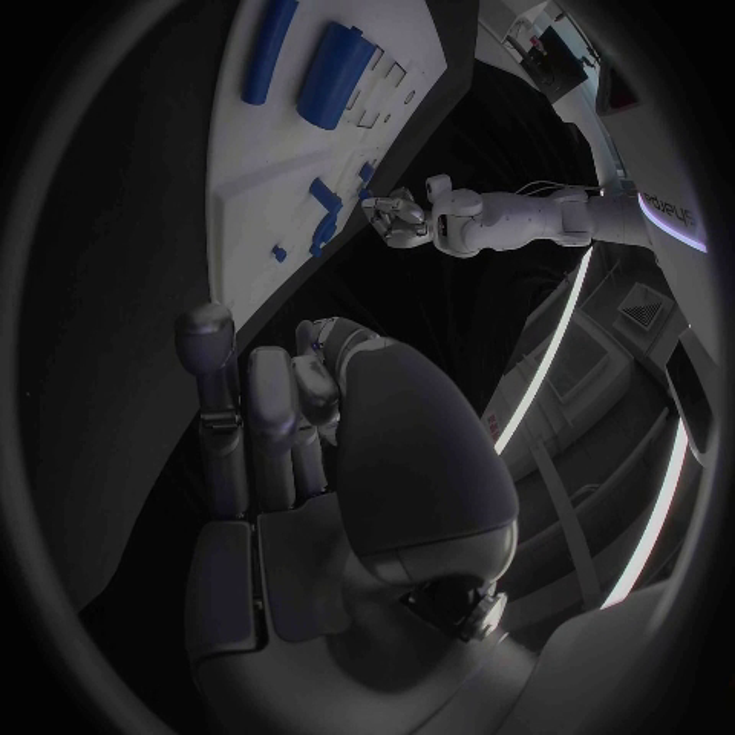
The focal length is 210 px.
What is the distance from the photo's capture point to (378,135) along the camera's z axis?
235mm

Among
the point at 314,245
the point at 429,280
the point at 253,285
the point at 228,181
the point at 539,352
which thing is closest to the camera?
the point at 228,181

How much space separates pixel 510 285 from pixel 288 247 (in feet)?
4.31

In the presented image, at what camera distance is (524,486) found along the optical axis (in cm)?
226.1

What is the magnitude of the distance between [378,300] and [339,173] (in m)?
0.68

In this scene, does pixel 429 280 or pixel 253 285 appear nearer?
pixel 253 285

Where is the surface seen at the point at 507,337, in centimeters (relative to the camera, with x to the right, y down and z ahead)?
(99.6, -15.9, 120.5)

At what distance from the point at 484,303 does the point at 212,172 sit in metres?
1.26

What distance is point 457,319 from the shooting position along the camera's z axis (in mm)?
1033

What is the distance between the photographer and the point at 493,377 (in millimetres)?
1308

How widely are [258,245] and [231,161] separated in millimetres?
79

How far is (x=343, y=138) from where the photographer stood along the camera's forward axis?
0.18m

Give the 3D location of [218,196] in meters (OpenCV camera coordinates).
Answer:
(-0.088, -0.083, 0.091)

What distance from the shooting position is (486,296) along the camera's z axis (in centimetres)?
102.3

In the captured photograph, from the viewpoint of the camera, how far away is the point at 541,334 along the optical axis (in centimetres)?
238.5

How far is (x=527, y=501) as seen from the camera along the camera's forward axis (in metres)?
2.07

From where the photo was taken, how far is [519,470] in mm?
2347

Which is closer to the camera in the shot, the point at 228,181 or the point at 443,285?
the point at 228,181

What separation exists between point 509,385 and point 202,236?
131.14 inches

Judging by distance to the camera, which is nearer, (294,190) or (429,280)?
(294,190)

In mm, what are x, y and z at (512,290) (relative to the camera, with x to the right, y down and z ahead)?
(936, -383, 1056)

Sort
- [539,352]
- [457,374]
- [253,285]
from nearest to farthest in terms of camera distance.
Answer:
[253,285] → [457,374] → [539,352]

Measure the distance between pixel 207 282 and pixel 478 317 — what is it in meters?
1.23
